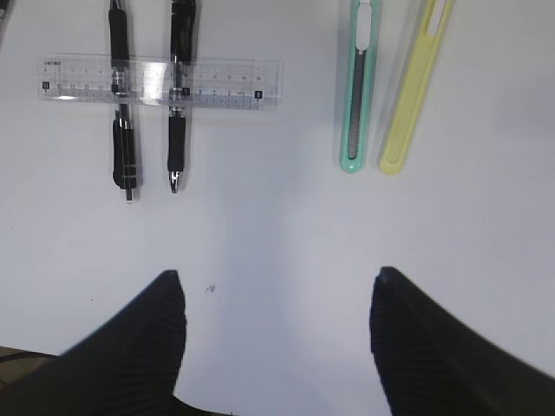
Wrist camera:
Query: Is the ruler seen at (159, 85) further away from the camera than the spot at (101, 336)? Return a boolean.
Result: true
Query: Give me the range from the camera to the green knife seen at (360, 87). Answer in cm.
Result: 28.3 centimeters
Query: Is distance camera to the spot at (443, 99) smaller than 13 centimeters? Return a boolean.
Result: false
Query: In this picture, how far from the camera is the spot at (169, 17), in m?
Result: 0.297 meters
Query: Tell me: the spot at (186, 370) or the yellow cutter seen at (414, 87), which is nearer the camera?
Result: the yellow cutter seen at (414, 87)
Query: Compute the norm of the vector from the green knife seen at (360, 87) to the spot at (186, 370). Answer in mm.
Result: 247 millimeters
